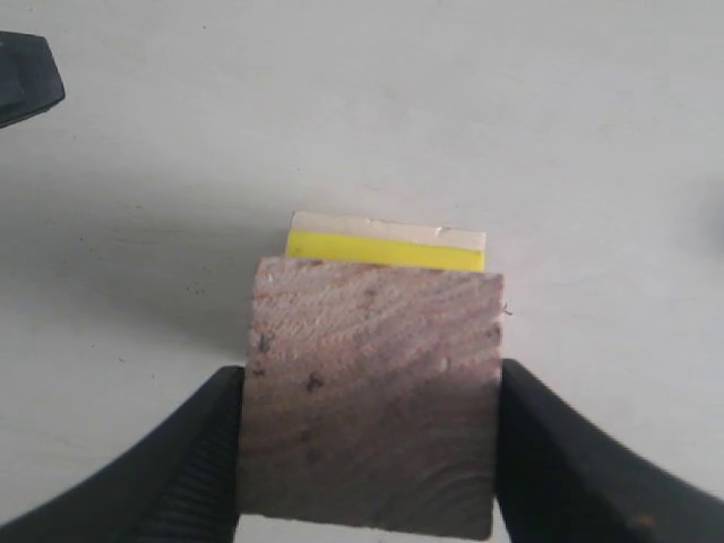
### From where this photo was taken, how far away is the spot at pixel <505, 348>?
I'd say 0.299 m.

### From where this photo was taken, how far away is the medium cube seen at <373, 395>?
I'd say 0.101 m.

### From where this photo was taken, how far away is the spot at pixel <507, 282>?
I'd say 0.301 m.

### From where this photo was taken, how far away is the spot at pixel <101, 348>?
I'd say 0.310 m.

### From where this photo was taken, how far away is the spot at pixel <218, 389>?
I'd say 0.101 m.

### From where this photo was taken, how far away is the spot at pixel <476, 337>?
I'd say 0.102 m.

